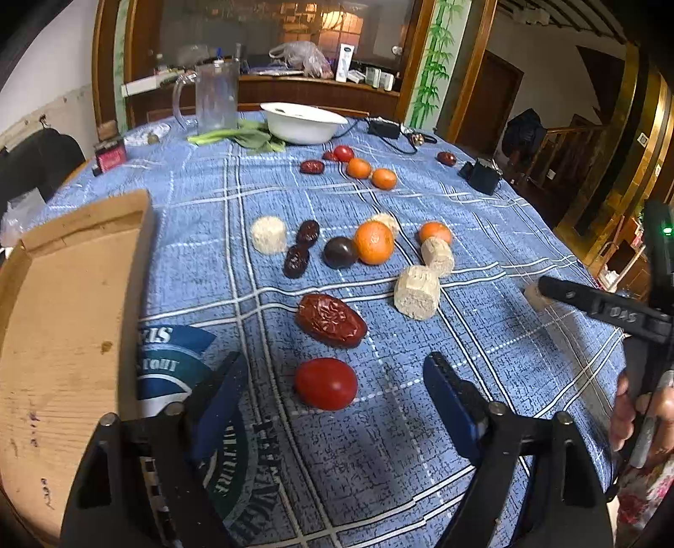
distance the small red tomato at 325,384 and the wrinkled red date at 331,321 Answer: 4.1 centimetres
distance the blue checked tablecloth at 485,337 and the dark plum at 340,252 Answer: 13.8 centimetres
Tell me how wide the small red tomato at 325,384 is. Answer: 3.3 centimetres
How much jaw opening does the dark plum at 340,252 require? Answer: 2.7 centimetres
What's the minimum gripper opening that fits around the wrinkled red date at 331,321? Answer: 2.8 centimetres
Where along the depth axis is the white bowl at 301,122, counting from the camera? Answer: 33.5 centimetres
